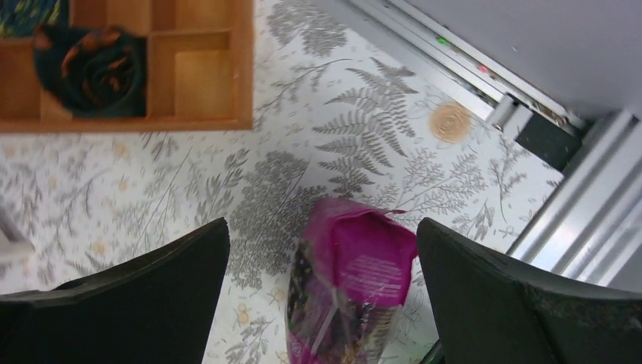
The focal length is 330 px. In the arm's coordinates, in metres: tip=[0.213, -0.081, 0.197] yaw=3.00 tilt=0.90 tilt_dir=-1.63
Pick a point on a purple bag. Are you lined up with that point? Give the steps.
Purple bag: pixel (355, 254)
Going straight down, the gripper lands at: (334, 215)
Offset right in the image: about 0.014 m
Offset up in the image: about -0.024 m
Image right, in the arm's axes = (cos(yaw), sin(yaw)) = (cos(3.00), sin(3.00)) = (-0.990, 0.141)
Image up, in the arm's axes = (-sin(yaw), cos(yaw)) = (-0.141, -0.990)
Move = offset right * image right + offset up * image up = 0.014 * (-0.990, 0.141) + (-0.024) * (-0.141, -0.990) = (-0.010, 0.026) m
Goal = tip + move = (0.213, -0.081) + (-0.010, 0.026) = (0.203, -0.055) m
Length of the move = sqrt((-0.010)^2 + 0.026^2) = 0.028 m
Lined up (within 0.02 m)? 0.028 >= 0.02, so no
